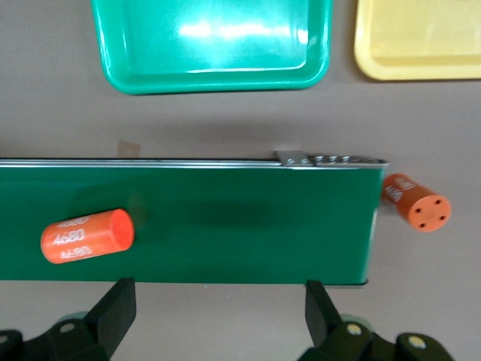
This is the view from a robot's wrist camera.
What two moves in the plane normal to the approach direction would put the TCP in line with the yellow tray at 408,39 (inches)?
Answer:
7.9 inches right / 7.9 inches up.
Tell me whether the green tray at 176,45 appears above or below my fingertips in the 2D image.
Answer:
Above.
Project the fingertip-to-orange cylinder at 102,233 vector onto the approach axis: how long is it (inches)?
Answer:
5.5 inches.
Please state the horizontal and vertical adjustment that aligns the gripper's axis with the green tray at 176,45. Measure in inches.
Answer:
2.5 inches left / 7.7 inches up.
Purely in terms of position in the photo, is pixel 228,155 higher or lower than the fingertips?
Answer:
Higher.
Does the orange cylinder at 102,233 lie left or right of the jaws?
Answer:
Left.
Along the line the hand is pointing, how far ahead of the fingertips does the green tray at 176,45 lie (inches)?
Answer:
7.7 inches.
